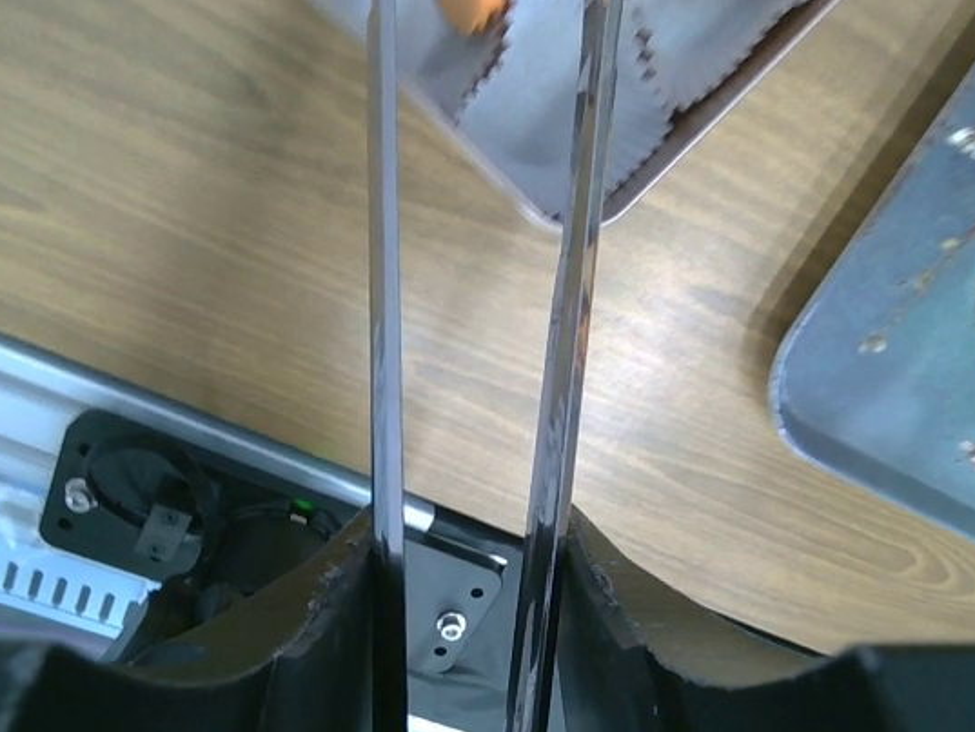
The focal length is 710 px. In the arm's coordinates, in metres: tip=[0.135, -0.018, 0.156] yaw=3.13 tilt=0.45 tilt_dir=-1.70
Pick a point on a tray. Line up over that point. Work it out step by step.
Tray: at (914, 375)
Going straight down, the gripper lands at: (452, 321)
Error right in the image ≈ 0.197 m
Error up in the image ≈ -0.027 m
Image right, in the arm's axes = (cos(yaw), sin(yaw)) = (cos(3.13), sin(3.13)) = (-1.000, 0.012)
Image up, in the arm's axes = (-sin(yaw), cos(yaw)) = (-0.012, -1.000)
Move = error right * image right + error up * image up = 0.197 * (-1.000, 0.012) + (-0.027) * (-0.012, -1.000) = (-0.197, 0.029) m
Goal = tip + move = (0.135, -0.018) + (-0.197, 0.029) = (-0.062, 0.011) m
Distance to move = sqrt((-0.197)^2 + 0.029^2) = 0.199 m
Lined up to begin with (within 0.02 m)? 0.199 >= 0.02, so no
